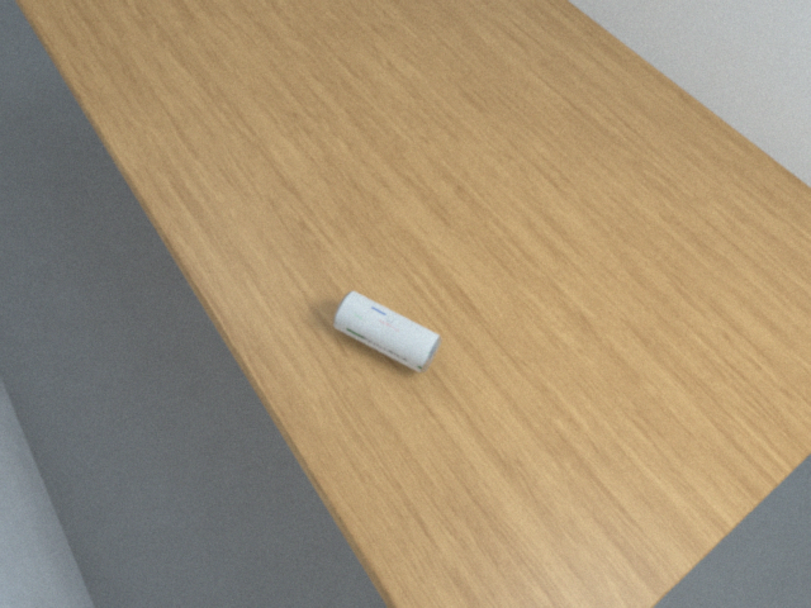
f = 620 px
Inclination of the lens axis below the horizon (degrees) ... 53
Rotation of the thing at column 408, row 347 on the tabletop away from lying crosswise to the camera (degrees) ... 27
